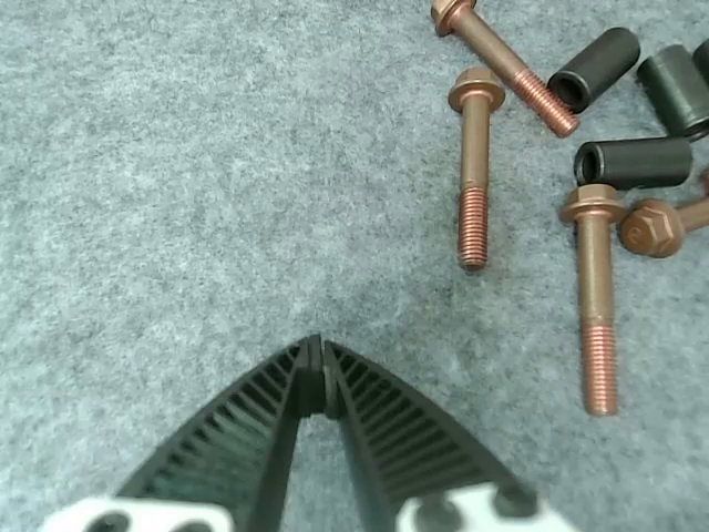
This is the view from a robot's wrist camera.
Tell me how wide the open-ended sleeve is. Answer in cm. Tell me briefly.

Best guess: 1.6 centimetres.

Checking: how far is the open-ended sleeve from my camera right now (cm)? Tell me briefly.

Approximately 17.2 centimetres.

